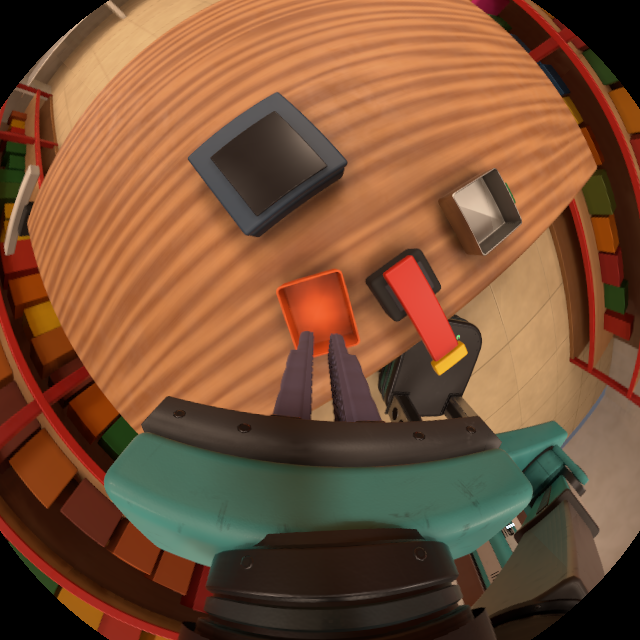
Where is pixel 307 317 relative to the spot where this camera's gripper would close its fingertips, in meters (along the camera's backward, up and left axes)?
(-0.187, 0.027, 0.022)

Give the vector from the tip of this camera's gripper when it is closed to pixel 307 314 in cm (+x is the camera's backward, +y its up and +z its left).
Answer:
(-18.6, 3.2, 2.2)

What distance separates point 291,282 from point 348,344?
0.13 metres

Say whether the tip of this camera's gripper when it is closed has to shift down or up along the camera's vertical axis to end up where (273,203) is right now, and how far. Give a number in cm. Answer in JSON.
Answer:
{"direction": "up", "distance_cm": 17.9}

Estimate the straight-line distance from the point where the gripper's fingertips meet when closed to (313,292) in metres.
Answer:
0.19

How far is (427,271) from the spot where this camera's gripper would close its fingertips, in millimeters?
224

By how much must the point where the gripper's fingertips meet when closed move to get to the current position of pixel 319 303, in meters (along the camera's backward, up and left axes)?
(-0.182, 0.050, 0.002)

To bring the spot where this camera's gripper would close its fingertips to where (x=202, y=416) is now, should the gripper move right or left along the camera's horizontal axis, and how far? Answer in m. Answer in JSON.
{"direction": "left", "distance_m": 0.040}

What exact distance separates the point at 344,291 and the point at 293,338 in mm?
105

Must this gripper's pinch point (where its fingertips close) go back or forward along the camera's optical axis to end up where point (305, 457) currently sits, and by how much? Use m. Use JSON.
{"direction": "back", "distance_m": 0.150}

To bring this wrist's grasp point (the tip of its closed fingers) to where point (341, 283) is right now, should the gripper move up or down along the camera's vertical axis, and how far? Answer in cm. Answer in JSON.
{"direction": "up", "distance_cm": 8.0}

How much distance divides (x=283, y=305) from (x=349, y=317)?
0.12 metres

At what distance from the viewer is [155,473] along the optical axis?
3.9 cm

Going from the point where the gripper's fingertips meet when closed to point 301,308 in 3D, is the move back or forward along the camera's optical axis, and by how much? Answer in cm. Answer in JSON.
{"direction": "forward", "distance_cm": 18.3}

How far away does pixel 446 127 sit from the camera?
295mm

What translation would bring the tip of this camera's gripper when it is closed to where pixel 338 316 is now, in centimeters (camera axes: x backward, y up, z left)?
(-18.8, 2.9, -3.1)

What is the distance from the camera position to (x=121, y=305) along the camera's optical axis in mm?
387

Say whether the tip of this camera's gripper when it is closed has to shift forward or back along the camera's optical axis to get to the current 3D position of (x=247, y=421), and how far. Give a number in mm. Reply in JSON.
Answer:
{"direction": "back", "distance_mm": 138}

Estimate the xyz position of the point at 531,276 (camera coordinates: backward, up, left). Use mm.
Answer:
(-1158, 316, -1536)

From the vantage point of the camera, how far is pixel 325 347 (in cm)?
37.6
